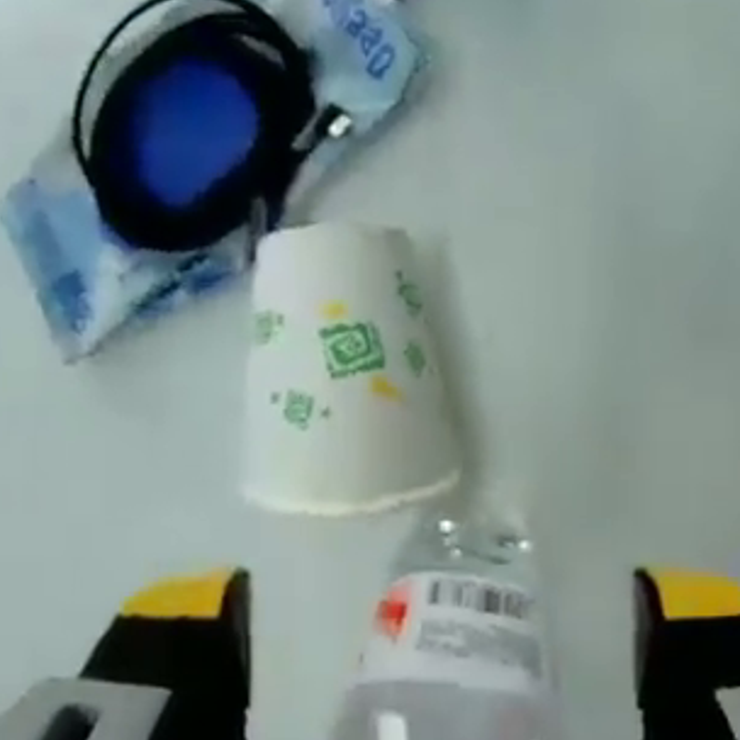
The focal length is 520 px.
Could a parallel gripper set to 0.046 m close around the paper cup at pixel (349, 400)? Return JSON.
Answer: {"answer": false}
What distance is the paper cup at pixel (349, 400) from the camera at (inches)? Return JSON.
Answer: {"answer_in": 5.6}
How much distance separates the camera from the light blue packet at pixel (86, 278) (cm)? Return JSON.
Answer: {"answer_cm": 19.7}
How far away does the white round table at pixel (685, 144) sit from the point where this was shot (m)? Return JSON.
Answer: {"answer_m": 0.174}
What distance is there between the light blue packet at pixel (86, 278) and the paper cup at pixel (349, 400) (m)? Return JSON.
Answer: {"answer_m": 0.155}
